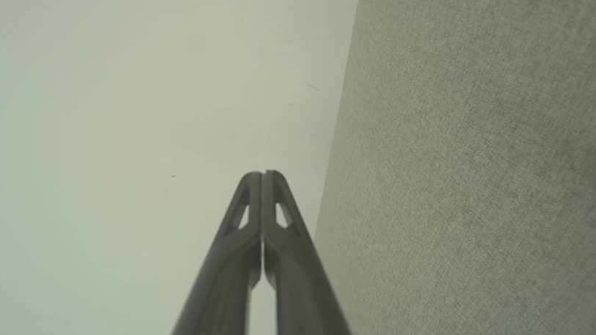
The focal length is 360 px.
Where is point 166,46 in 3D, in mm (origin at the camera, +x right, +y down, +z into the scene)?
(-197, -182, 525)

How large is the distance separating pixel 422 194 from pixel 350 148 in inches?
5.97

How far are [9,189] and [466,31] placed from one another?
0.665 meters

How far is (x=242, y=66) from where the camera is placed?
56.1 centimetres

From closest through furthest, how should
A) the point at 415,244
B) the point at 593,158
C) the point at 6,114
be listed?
the point at 593,158 → the point at 415,244 → the point at 6,114

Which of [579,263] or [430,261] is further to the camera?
[430,261]

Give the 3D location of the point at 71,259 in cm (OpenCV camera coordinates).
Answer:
(-40.1, 16.3, 60.4)

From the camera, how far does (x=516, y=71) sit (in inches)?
6.61

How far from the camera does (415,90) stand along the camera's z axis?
0.838ft

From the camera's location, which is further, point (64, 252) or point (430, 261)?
point (64, 252)

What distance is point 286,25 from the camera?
544 millimetres

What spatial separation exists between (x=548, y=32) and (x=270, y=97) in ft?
1.522

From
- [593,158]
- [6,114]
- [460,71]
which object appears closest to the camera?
[593,158]

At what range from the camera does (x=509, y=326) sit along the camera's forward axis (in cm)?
16.8

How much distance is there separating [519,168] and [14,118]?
63.0 cm

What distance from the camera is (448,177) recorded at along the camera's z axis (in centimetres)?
21.2

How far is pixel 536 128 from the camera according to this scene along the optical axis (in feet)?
0.518

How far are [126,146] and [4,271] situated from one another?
0.339m

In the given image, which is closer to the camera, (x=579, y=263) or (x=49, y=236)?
(x=579, y=263)

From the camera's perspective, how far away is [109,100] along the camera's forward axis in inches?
20.61

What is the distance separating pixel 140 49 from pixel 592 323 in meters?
0.565

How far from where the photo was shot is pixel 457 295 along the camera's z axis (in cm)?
20.1

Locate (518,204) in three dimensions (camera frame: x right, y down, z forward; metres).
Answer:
(0.100, 0.017, 0.165)
